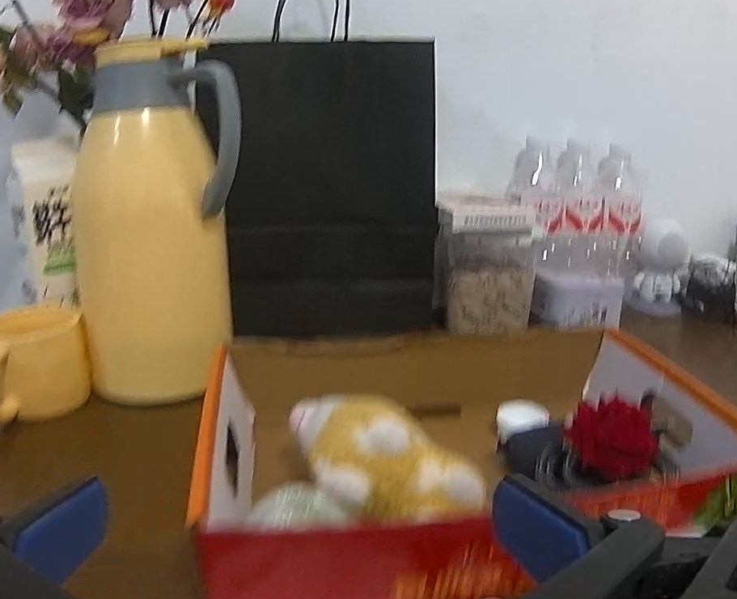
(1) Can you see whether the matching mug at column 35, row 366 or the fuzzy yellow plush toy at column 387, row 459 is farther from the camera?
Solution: the matching mug
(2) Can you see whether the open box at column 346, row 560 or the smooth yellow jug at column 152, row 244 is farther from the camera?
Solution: the smooth yellow jug
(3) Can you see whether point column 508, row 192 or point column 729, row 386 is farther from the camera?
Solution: point column 508, row 192
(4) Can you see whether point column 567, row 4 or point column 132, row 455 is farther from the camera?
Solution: point column 567, row 4
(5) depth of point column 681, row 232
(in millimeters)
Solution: 759 millimeters
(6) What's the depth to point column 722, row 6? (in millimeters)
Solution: 741 millimeters
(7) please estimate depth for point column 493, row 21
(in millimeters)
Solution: 705 millimeters
